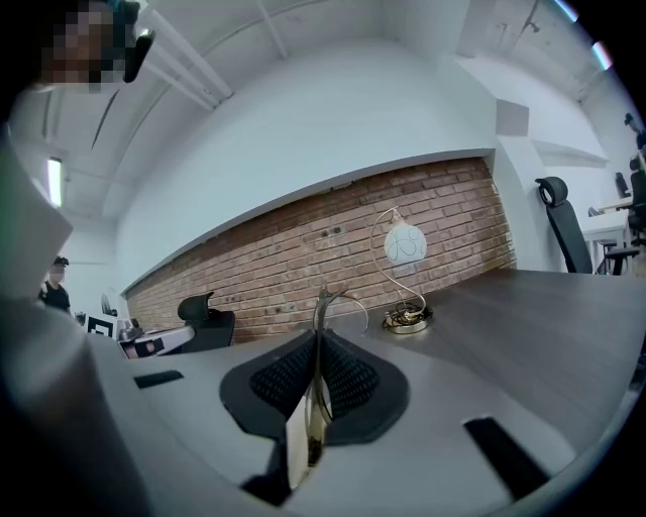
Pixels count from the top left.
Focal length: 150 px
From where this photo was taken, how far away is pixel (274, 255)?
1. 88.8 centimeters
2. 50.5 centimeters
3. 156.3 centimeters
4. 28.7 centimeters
1
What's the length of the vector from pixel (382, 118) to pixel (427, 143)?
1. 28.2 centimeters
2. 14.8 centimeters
1
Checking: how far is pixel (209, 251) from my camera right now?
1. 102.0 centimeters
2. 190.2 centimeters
1
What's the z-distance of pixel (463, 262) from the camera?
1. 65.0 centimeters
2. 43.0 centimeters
1
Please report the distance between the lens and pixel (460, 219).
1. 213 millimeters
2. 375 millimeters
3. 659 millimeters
3
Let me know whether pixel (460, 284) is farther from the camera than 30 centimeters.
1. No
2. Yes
2
